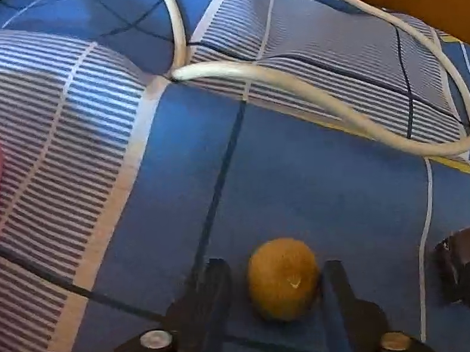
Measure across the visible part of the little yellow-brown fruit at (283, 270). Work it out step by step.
Actual span ~ 2.9 cm
Opposite edges: (276, 321), (288, 238)
Span in the image = sqrt((288 - 276)**2 + (321 - 238)**2) = 84 px
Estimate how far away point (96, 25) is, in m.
0.17
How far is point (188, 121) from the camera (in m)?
0.14
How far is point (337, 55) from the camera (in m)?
0.21
